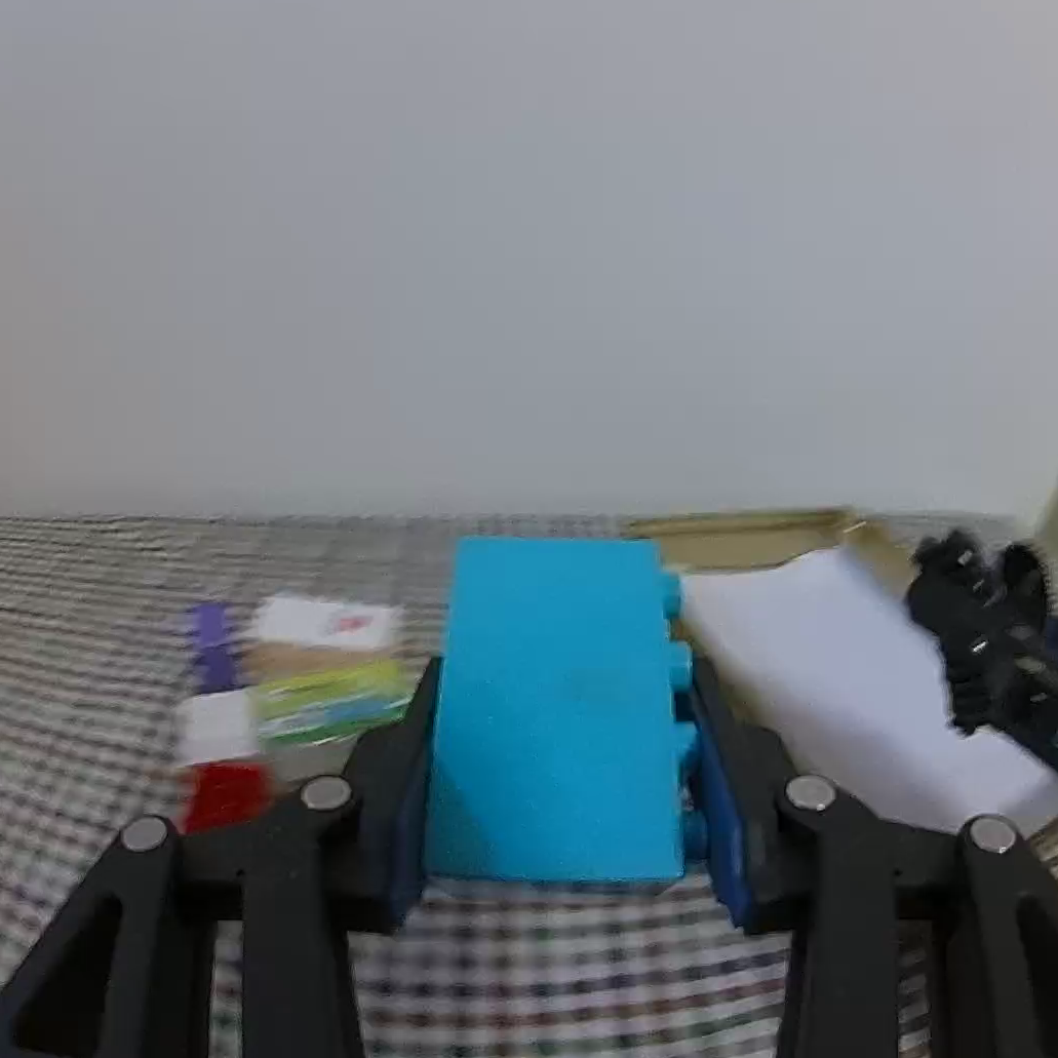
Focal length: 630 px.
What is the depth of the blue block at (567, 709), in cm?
9.9
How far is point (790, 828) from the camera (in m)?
0.071
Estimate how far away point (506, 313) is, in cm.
43.8
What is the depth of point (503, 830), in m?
0.082
